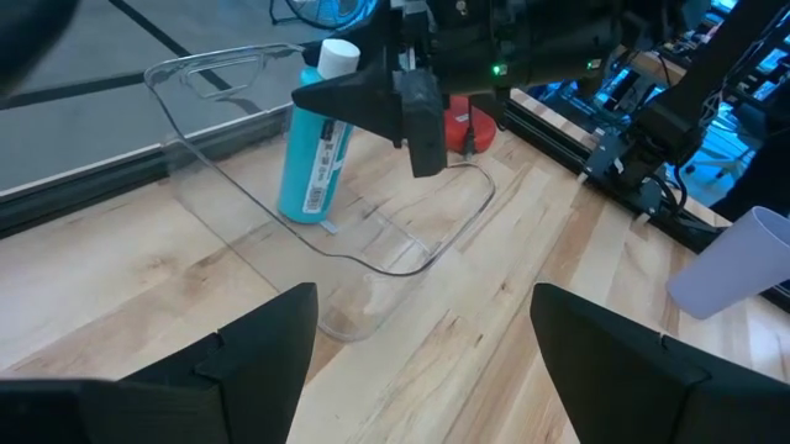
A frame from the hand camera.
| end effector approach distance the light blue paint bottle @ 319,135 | 20.8 cm |
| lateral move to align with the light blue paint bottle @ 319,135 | Left: 7.0 cm |
